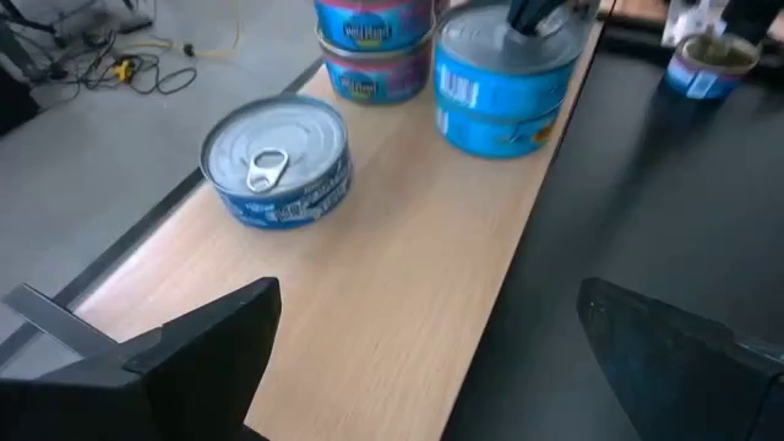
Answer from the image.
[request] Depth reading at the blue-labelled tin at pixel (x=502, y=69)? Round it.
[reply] 21 cm.
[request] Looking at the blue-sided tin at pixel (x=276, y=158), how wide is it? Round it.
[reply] 8 cm.
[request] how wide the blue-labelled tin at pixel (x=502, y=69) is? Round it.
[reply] 5 cm.
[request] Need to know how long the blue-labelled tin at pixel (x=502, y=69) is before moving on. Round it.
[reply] 8 cm.
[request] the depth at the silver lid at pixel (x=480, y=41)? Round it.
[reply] 23 cm.
